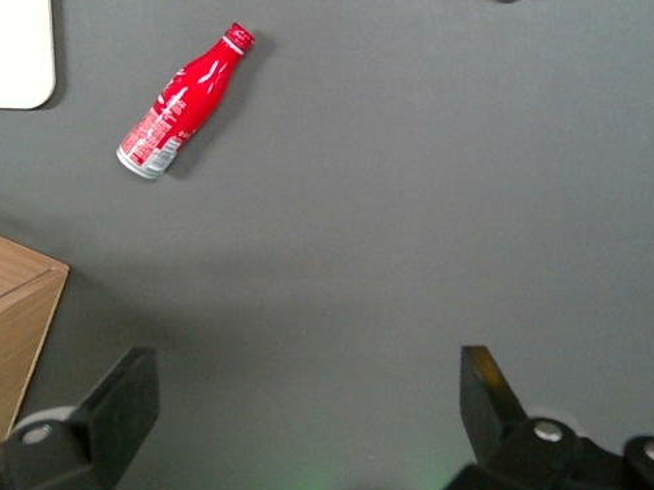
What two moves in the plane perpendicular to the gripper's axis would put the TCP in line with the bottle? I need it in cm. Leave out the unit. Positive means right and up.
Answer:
[-14.1, 8.7]
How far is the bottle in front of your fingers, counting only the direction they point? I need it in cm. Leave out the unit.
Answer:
38.0
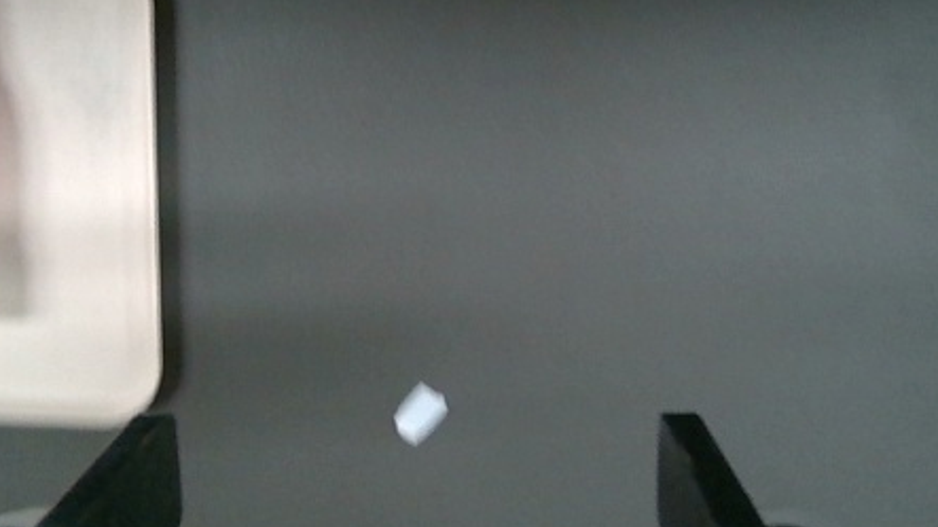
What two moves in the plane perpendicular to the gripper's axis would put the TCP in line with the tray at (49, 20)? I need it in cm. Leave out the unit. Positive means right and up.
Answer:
[-21.9, 8.6]
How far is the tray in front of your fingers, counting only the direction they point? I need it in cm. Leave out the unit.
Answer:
30.7
